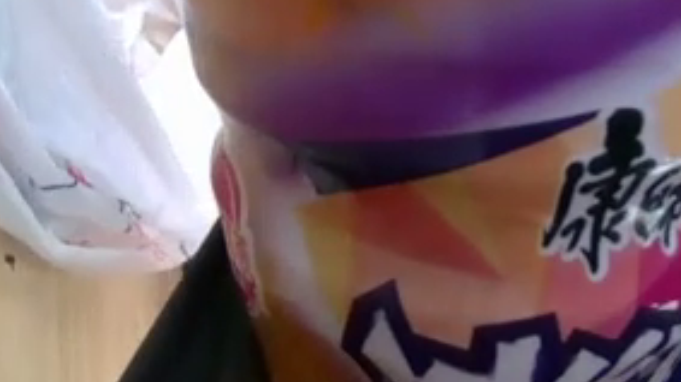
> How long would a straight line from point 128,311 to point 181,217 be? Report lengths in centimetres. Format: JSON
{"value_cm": 8.2}
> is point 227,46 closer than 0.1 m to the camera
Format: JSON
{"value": true}
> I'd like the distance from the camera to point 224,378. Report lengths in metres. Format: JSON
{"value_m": 0.087}
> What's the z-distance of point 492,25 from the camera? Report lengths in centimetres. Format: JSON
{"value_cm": 6.0}
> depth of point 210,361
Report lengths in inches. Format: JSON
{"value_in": 3.5}
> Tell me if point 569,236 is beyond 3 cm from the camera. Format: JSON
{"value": true}
